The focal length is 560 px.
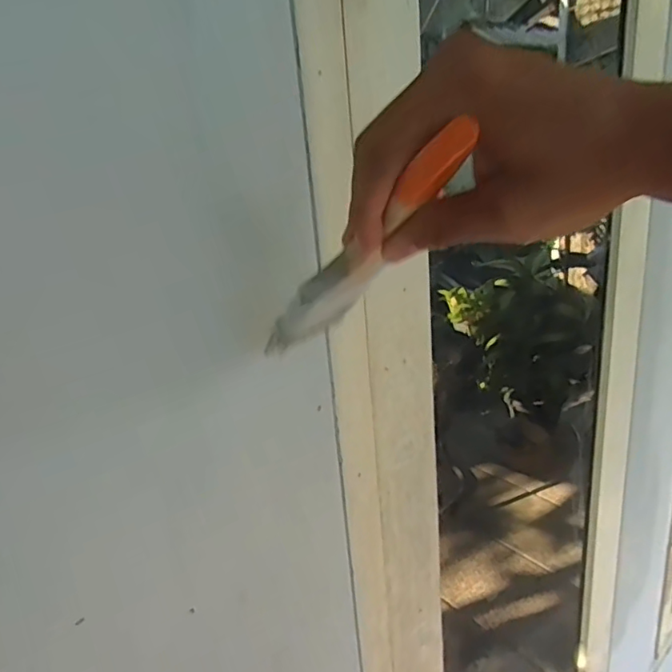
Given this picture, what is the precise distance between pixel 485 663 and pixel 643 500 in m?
1.056

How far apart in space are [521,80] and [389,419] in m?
0.341

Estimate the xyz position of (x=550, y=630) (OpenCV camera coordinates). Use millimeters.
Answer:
(794, 1087, 2064)

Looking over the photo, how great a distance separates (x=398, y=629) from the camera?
57.3 cm

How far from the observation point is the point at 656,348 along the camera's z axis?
953 mm

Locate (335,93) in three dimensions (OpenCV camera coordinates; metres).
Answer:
(0.000, -0.170, 0.390)

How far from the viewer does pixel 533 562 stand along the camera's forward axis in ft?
7.884

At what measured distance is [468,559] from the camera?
2.530m

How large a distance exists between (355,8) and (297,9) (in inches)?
1.96

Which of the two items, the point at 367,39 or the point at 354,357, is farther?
the point at 354,357

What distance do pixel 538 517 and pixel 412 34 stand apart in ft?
8.491

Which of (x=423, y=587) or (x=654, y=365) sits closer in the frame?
(x=423, y=587)

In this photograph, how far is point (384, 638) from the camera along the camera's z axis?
22.06 inches

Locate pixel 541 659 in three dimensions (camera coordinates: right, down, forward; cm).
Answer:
(71.9, 113.4, 195.6)

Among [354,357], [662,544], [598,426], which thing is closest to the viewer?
[354,357]

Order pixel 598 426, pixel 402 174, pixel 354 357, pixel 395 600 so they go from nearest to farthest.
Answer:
pixel 402 174 → pixel 354 357 → pixel 395 600 → pixel 598 426

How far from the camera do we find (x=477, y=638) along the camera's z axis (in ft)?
6.895

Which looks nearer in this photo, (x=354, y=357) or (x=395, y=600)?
(x=354, y=357)

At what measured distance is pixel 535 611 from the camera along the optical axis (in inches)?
84.73

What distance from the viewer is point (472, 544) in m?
2.585

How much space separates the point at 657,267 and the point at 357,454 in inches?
24.41

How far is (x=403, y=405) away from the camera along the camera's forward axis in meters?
0.507

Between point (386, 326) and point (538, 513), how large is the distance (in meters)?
2.510
